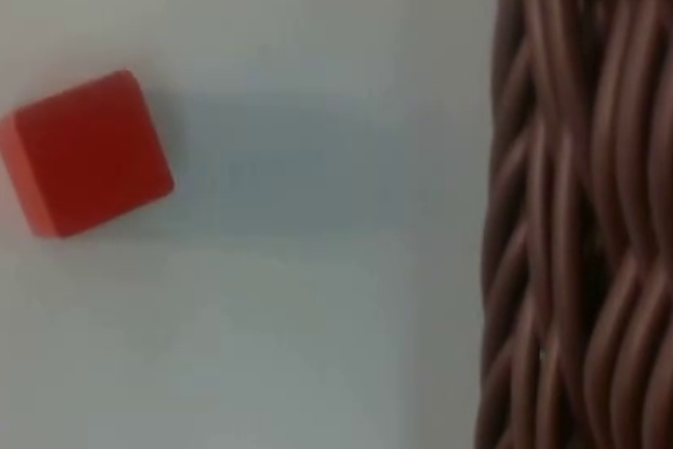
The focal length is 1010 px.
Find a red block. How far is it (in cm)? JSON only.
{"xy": [86, 162], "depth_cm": 22.0}
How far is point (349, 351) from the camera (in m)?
0.281
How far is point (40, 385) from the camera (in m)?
0.251
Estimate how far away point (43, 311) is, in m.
0.249
